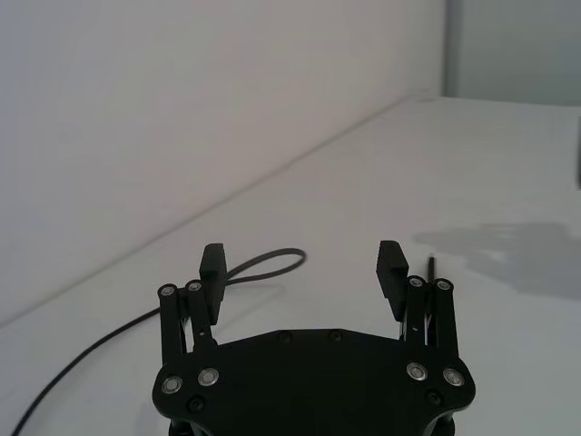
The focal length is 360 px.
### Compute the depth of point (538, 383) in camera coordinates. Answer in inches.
Around 8.8 in.

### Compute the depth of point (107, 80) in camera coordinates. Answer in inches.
Around 14.4 in.

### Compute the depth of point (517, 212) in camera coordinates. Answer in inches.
Around 14.0 in.

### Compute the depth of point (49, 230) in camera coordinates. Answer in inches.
Around 14.6 in.

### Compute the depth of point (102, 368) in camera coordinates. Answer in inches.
Around 12.0 in.

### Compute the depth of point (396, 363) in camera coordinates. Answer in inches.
Around 4.0 in.

